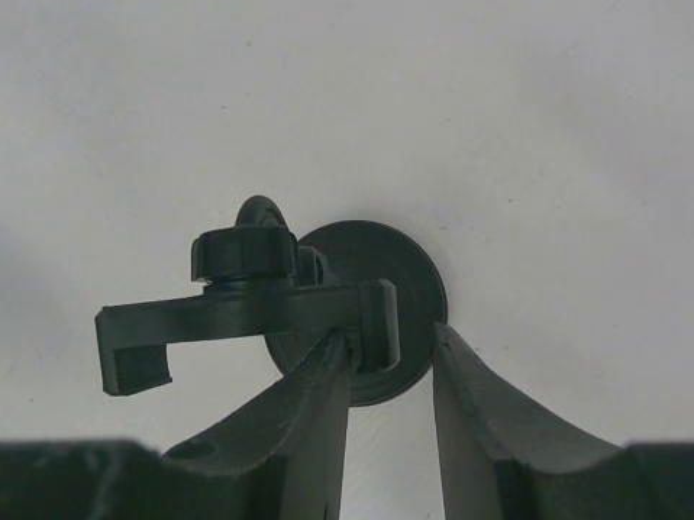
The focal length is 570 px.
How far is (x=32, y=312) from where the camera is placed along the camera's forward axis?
1.250 feet

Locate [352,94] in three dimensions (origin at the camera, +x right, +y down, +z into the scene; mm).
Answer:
(4, -109, 377)

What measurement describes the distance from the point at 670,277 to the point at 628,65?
139mm

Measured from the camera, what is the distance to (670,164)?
0.333 meters

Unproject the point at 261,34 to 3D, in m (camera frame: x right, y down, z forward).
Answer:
(-0.058, -0.155, 0.397)

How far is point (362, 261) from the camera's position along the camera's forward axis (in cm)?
33.9

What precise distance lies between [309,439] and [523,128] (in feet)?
1.033

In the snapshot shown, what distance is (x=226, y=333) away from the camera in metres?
0.139

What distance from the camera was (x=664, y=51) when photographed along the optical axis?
1.143 ft

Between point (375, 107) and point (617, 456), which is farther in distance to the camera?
point (375, 107)

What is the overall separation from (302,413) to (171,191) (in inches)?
12.55

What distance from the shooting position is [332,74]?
382mm

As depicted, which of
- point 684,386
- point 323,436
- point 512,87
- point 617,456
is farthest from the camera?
point 512,87

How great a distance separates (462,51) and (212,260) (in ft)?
0.942

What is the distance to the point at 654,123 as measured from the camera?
1.116 feet

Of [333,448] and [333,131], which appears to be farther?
[333,131]

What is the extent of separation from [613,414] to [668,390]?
35mm

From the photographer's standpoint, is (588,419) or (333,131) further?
(333,131)

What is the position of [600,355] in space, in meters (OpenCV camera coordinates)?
(0.148, 0.056, 0.318)

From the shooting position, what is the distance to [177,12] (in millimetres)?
411

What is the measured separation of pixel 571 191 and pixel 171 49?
287 millimetres

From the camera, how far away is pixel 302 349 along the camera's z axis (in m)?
0.334

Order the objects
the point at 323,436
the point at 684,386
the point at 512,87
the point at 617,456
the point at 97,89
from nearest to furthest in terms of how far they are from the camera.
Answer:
1. the point at 617,456
2. the point at 323,436
3. the point at 684,386
4. the point at 512,87
5. the point at 97,89
